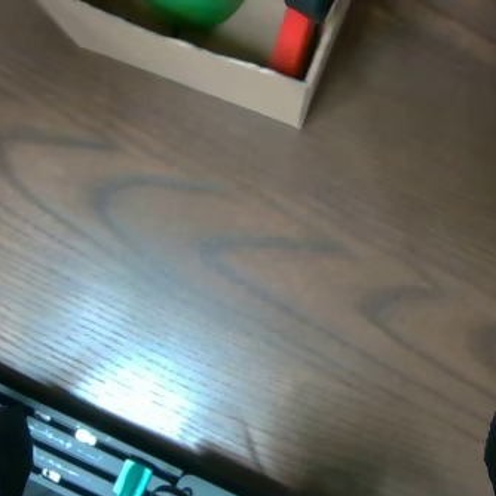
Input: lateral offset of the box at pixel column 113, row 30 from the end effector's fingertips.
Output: 0.094 meters to the left
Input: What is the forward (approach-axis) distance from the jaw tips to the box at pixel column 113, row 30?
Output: approximately 0.274 meters
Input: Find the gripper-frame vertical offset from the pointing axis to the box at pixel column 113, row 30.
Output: 0.081 meters up
